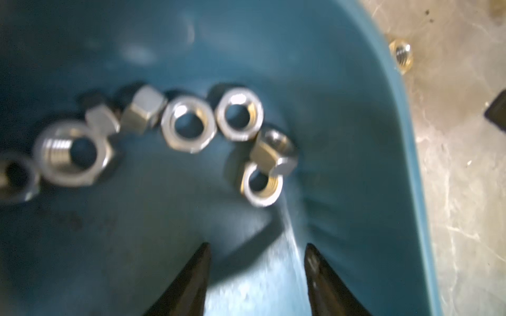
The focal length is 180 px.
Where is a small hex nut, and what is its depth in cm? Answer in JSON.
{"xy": [275, 153], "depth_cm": 8.6}
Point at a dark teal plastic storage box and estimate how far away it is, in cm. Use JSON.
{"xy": [99, 245], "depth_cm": 8.1}
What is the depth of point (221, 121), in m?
0.087
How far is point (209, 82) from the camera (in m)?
0.086
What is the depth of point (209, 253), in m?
0.096
